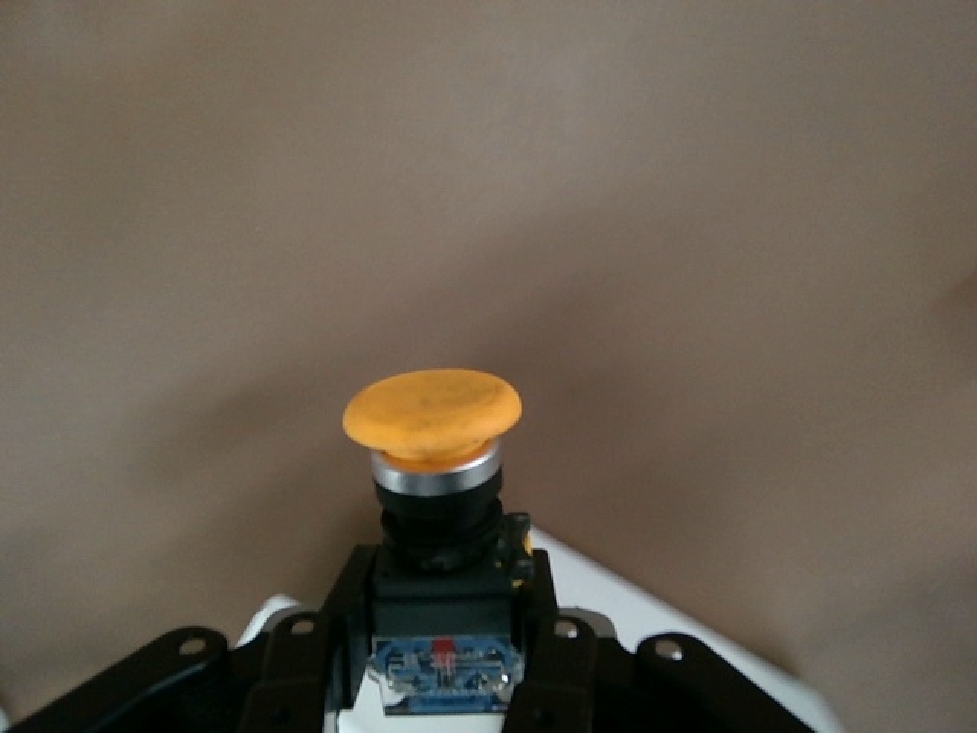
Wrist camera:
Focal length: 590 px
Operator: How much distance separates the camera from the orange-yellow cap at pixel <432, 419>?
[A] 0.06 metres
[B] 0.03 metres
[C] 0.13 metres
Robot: C
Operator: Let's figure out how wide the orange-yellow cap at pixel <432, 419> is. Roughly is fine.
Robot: 0.04 metres
